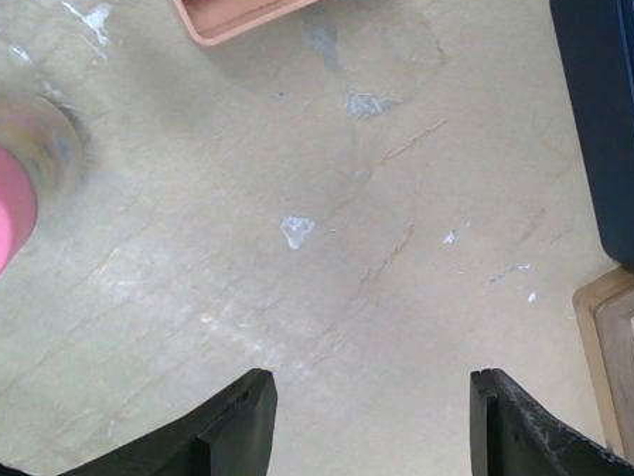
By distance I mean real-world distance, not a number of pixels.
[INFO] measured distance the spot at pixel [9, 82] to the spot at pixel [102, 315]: 10.8 centimetres.
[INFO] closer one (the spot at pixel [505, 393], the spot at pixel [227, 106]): The spot at pixel [505, 393].
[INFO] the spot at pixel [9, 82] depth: 27.1 centimetres.
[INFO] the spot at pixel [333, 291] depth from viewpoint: 32.8 centimetres.
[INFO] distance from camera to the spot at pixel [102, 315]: 30.7 centimetres.
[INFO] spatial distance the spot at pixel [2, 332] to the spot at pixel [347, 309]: 16.3 centimetres.
